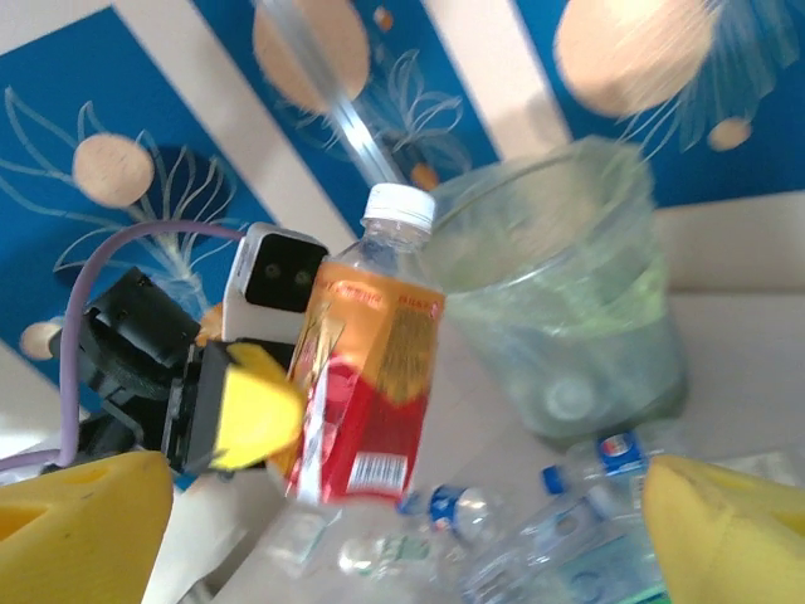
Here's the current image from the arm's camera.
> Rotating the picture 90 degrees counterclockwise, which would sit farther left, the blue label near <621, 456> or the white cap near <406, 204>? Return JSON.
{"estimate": "the white cap"}
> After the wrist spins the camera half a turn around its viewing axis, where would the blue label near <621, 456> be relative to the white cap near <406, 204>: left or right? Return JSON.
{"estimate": "left"}
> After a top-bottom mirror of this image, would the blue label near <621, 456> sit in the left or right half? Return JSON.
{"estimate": "right"}
